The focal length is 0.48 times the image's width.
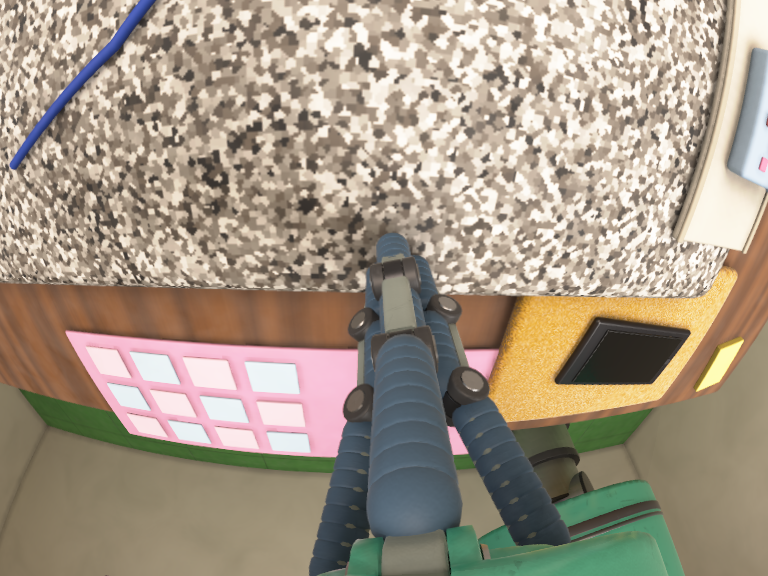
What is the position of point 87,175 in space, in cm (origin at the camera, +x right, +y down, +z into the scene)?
(-16.4, -6.2, 14.8)

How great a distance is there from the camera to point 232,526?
1.490 metres

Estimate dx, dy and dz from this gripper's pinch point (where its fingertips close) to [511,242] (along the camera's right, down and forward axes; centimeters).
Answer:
(6.2, -1.8, 1.2)

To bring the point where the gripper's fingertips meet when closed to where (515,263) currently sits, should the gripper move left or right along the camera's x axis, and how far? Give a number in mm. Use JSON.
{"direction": "right", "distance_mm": 68}

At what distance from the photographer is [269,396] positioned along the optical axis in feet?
1.046

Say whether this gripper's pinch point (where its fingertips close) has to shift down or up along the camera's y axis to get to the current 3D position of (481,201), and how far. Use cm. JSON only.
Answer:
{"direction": "up", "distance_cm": 3.6}

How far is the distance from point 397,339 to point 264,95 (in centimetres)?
12.0

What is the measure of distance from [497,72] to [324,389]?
27.7cm

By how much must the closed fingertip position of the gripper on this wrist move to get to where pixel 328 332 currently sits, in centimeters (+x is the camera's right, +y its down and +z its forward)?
(-5.0, 4.2, 10.7)

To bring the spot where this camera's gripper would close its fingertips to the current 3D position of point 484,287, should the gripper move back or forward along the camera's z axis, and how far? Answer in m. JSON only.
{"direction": "forward", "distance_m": 0.030}

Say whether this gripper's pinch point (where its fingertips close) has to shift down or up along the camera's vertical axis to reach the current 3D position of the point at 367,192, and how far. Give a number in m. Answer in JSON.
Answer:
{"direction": "up", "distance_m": 0.038}

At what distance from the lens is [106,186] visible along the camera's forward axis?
154 millimetres

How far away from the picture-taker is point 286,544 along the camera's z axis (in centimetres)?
145.9

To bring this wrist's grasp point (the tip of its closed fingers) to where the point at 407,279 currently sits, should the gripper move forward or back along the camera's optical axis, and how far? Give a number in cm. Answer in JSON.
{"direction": "back", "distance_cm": 4.3}

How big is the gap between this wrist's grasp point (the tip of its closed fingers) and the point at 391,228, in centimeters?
2.3

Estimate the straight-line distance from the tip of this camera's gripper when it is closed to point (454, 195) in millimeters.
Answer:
47

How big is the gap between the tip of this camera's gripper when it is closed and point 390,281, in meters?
0.044

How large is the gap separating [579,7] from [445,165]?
0.105 m

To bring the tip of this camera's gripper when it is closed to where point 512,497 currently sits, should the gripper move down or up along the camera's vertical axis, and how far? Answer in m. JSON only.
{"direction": "down", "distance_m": 0.067}

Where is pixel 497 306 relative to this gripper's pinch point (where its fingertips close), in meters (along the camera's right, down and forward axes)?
(0.082, 0.021, 0.100)
